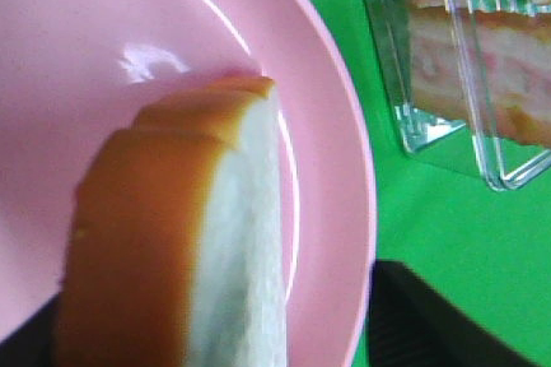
Tool tip moves 5 cm along its heading. Still short of the plate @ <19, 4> afterwards? Yes.
Lining up with the plate — what's the left/right and up/down move for the gripper? (Unit: centimeters) Positive means right and down. [-5.7, -4.7]
The bread @ <169, 354> within 11 cm of the fingers' ends? Yes.
